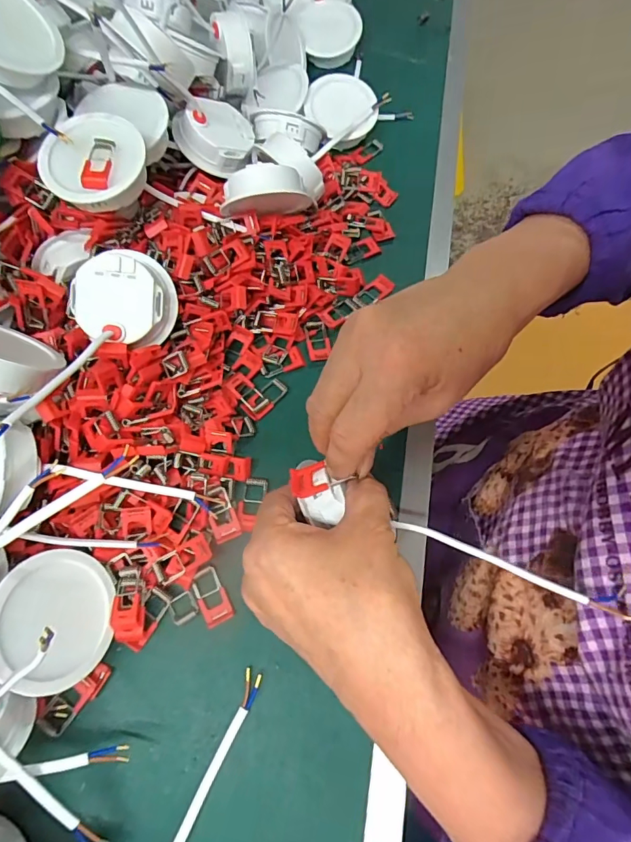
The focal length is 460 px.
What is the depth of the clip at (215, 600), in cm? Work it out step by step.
Opposite edges: (198, 571), (222, 623)
Real size ≈ 3.6 cm
Apparent size = √((222 - 198)² + (623 - 571)²) = 57 px
Distance from the camera = focal length × real size / apparent size = 460 × 3.6 / 57 = 29.1 cm
